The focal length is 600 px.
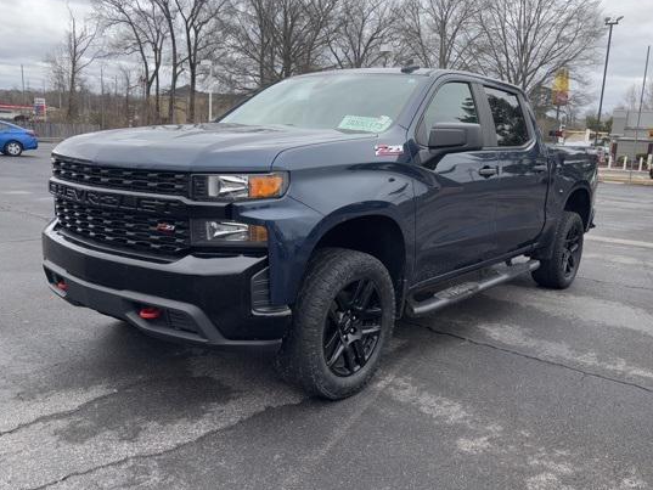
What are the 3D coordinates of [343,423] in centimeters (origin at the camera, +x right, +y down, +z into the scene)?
(9, 95, 321)

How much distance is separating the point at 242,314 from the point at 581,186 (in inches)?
183

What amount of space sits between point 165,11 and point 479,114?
48.2m

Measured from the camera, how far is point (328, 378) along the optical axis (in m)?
3.29

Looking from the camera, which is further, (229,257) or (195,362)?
(195,362)

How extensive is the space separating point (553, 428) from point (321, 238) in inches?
63.5

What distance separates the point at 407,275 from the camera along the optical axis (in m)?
3.78

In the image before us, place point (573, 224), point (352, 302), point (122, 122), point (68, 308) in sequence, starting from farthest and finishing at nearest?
point (122, 122) → point (573, 224) → point (68, 308) → point (352, 302)

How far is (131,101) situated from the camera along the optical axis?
62.3 m

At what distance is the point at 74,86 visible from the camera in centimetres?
5912

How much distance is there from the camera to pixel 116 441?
2955 mm

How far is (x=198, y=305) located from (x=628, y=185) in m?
31.4

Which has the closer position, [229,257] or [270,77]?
[229,257]

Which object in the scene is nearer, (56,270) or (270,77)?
(56,270)

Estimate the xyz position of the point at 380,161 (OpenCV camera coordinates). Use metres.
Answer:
(0.31, -0.48, 3.47)

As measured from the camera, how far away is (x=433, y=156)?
3.85 m

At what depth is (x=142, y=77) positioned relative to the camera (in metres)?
51.9

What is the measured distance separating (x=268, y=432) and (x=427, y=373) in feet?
4.15

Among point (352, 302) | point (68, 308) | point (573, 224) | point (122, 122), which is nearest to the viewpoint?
point (352, 302)

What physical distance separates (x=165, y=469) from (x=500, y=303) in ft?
12.5

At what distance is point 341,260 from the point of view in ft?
10.7

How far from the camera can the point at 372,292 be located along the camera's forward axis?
11.5 feet

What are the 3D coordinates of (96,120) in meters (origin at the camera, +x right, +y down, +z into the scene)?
(-22.44, -12.12, 59.60)
